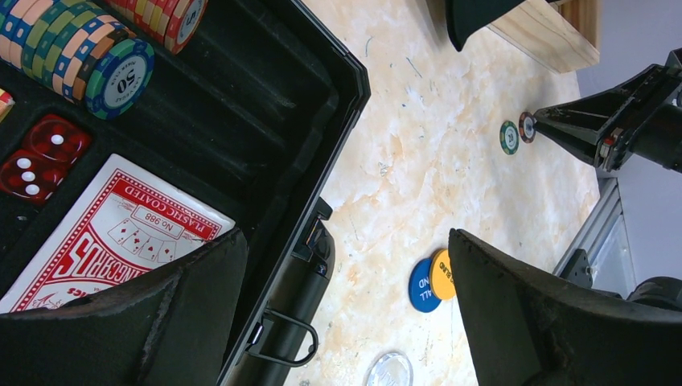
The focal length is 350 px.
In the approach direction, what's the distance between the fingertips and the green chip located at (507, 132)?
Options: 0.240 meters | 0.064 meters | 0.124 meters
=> 0.240 meters
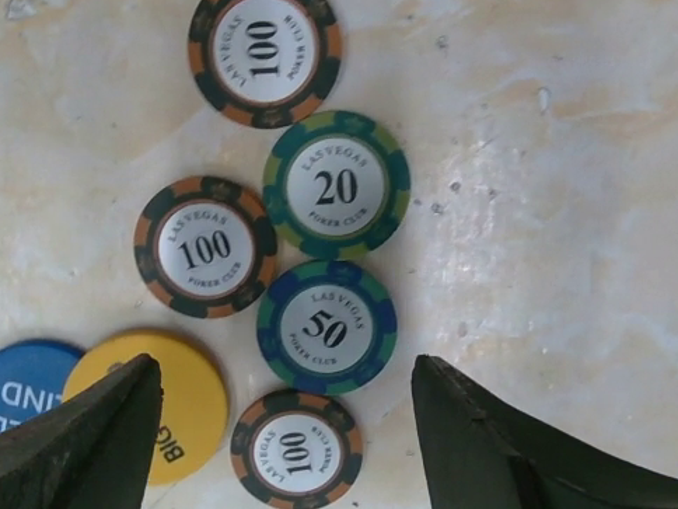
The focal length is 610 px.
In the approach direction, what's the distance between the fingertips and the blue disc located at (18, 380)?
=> 0.012 meters
